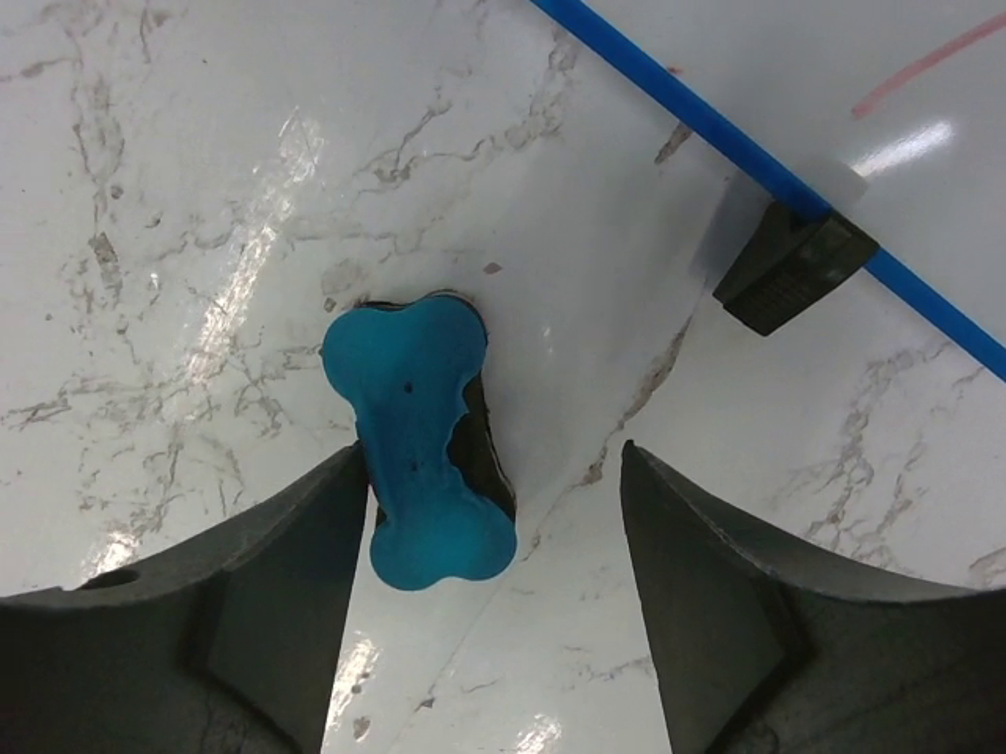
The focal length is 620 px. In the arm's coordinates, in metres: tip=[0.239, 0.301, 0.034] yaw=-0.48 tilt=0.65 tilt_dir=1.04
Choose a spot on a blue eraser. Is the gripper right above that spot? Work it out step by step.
Blue eraser: at (406, 362)
Spot straight below the gripper: (490, 452)
Error right in the image ≈ -0.019 m
Error up in the image ≈ 0.026 m
Image right, in the arm's axes = (cos(yaw), sin(yaw)) = (cos(-0.48), sin(-0.48)) = (0.887, -0.462)
Image up, in the arm's axes = (-sin(yaw), cos(yaw)) = (0.462, 0.887)
Move = error right × image right + error up × image up = -0.019 × (0.887, -0.462) + 0.026 × (0.462, 0.887) = (-0.005, 0.032) m
New position = tip + move = (0.239, 0.301) + (-0.005, 0.032) = (0.234, 0.333) m
Distance to move = √((-0.005)² + 0.032²) = 0.032 m
Lined up (within 0.02 m)? 0.032 ≥ 0.02, so no
